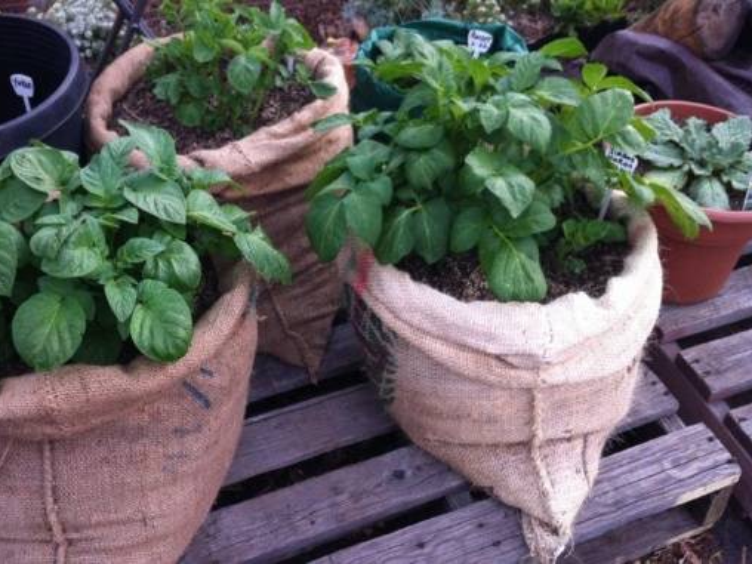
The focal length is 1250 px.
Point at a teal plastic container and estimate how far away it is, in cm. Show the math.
Position in the image: (431, 33)
Endpoints: (356, 80), (508, 25)
Size in the image = √((508 − 356)² + (80 − 25)²) = 162 px
Real size ≈ 26.4 cm
Distance = focal length × real size / size in the image = 1250 × 26.4 / 162 = 203.7 cm
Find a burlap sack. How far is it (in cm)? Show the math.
Position in the image: (264, 196)
Endpoints: (148, 45), (326, 341)
Size in the image = √((326 − 148)² + (341 − 45)²) = 345 px
Real size ≈ 52.5 cm
Distance = focal length × real size / size in the image = 1250 × 52.5 / 345 = 190.2 cm
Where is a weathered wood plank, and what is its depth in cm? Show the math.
Position in the image: (308, 431)
Endpoints: (234, 458), (381, 404)
Size in the image = √((381 − 234)² + (458 − 404)²) = 157 px
Real size ≈ 23.1 cm
Distance = focal length × real size / size in the image = 1250 × 23.1 / 157 = 183.9 cm
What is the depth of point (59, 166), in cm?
157.2
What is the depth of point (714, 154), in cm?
192.9
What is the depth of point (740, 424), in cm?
188.7
